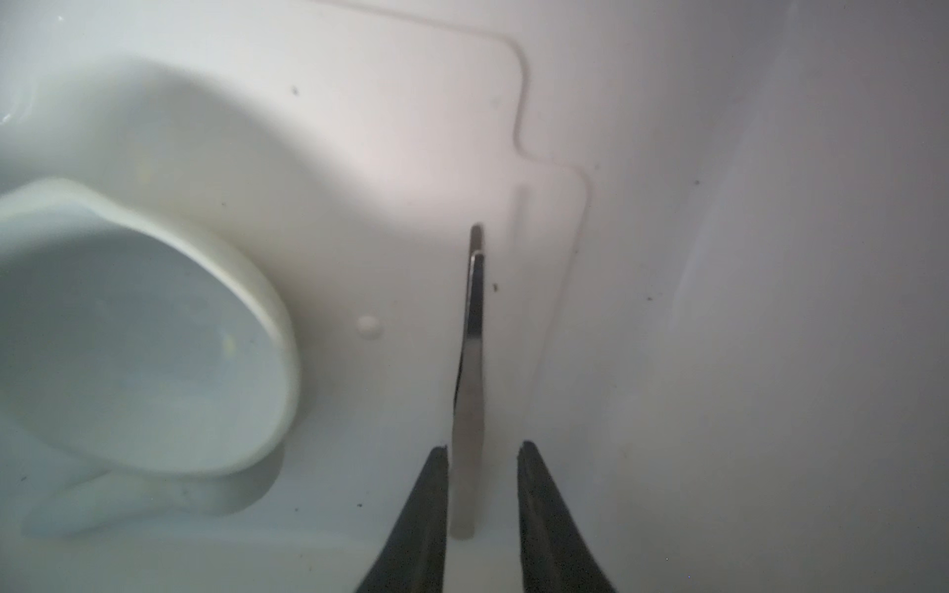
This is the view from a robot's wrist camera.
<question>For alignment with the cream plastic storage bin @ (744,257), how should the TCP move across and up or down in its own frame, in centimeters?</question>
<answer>Right: 7.2 cm; up: 5.1 cm</answer>
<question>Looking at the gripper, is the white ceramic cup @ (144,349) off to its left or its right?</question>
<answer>Left</answer>
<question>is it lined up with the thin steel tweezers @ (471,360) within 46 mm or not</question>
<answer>Yes</answer>
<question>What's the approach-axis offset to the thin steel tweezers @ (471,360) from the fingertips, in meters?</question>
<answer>0.015 m</answer>
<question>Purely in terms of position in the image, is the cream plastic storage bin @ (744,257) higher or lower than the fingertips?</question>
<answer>Higher</answer>
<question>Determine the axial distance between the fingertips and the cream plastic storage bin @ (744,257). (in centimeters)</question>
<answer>1.8 cm</answer>
